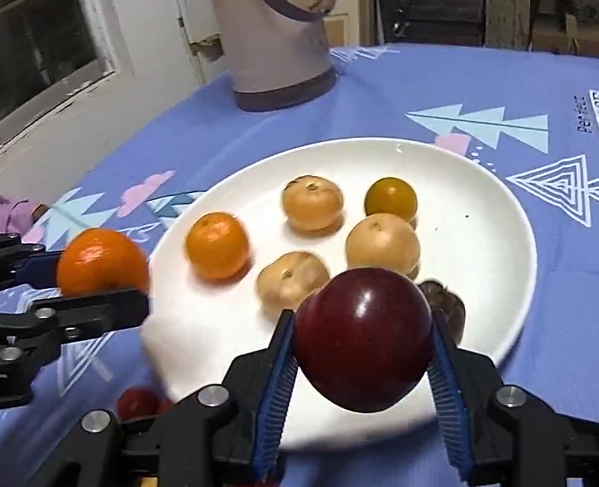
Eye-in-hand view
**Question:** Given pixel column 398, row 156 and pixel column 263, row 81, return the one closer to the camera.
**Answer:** Pixel column 398, row 156.

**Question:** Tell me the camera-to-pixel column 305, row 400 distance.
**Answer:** Approximately 20.2cm.

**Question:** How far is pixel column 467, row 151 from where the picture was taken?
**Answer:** Approximately 35.1cm.

